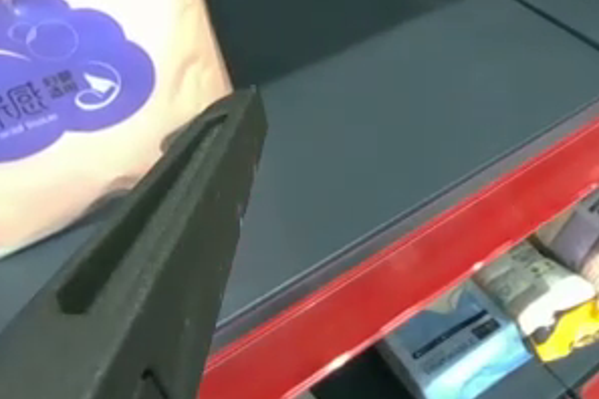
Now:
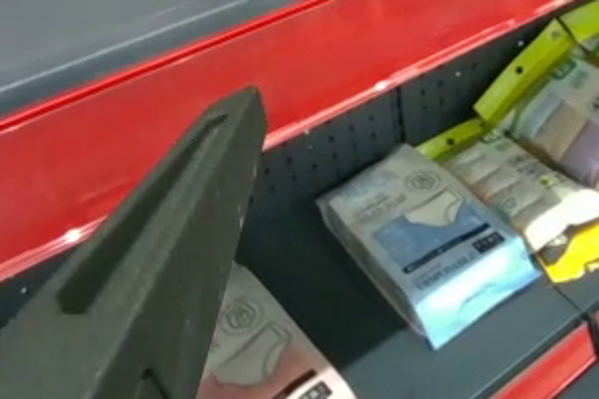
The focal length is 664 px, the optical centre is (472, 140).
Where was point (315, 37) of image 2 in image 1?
[361, 290]
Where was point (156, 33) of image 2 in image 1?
[256, 310]
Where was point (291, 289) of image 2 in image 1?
hidden
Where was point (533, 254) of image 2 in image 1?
[525, 338]
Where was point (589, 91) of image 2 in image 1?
hidden
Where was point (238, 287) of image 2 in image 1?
hidden
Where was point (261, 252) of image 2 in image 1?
hidden
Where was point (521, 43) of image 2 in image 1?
hidden
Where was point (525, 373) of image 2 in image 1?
out of view
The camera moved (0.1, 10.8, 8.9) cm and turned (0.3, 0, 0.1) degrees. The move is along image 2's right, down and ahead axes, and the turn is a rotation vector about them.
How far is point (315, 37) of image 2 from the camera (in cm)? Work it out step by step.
Same point in image 1: (361, 290)
Lens distortion: small
Without the rotation = (361, 290) rotated by (-0.3, 0, -0.1) degrees = (361, 294)
Disparity in y = 294 - 37 = 257 px
Pixels from centre = 294 - 140 = 154 px
Depth = (focal length · move down - pixels from centre · move ahead) / disparity = (664 · 10.8 - 154 · 8.9) / 257 = (7171.2 - 1370.6) / 257 = 5800.6 / 257 = 22.6 cm
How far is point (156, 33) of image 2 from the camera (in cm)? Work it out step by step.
Same point in image 1: (256, 310)
Lens distortion: small
Without the rotation = (256, 310) rotated by (-0.3, 0, -0.1) degrees = (256, 314)
Disparity in y = 314 - 33 = 281 px
Pixels from centre = 314 - 140 = 174 px
Depth = (focal length · move down - pixels from centre · move ahead) / disparity = (664 · 10.8 - 174 · 8.9) / 281 = (7171.2 - 1548.6) / 281 = 5622.6 / 281 = 20.0 cm
